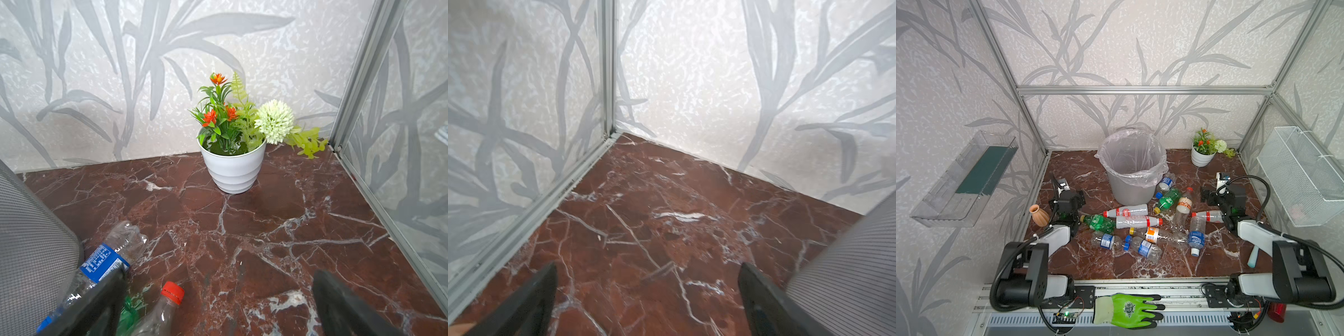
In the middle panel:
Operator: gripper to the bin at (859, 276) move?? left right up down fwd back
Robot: 203 millimetres right, then 79 millimetres down, then 52 millimetres forward
